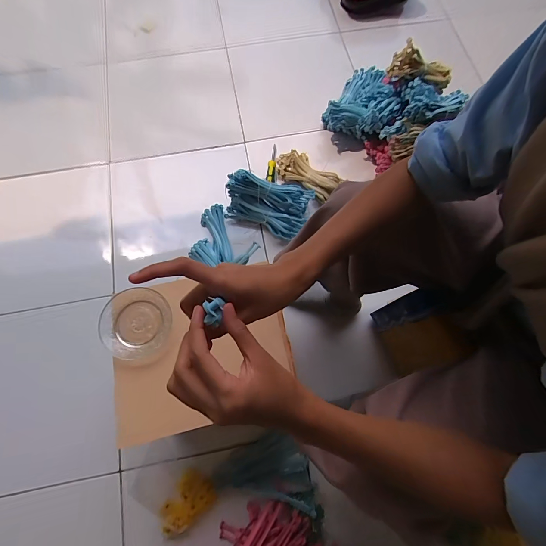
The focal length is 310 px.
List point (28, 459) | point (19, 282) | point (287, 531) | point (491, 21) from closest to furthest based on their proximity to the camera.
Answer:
point (287, 531) < point (28, 459) < point (19, 282) < point (491, 21)

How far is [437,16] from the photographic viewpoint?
107.5cm

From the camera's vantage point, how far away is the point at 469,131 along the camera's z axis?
0.872 feet

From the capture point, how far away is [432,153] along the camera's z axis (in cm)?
30.4

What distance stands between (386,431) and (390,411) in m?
0.07

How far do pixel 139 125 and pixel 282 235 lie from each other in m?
1.48

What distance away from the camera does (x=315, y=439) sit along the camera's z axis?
272 millimetres

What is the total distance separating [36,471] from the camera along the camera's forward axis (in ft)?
2.19

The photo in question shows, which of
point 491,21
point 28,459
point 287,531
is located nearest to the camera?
point 287,531

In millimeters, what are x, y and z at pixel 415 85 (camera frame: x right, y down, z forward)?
(339, -448, 735)

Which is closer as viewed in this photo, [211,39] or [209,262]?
[209,262]

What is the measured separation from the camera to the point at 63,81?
98.2 centimetres

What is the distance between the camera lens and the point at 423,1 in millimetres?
1024

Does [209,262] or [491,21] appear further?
[491,21]

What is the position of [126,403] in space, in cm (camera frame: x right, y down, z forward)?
(-22.4, 19.9, 47.1)

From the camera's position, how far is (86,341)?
768 mm

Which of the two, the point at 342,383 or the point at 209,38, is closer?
the point at 342,383

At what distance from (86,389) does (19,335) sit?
0.719 ft

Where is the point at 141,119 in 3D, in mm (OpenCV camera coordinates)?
(-752, -872, 1758)

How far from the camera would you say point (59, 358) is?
2.506ft

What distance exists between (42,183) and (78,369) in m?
0.53

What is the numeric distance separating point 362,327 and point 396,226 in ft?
1.46

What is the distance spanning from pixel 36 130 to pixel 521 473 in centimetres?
125.6
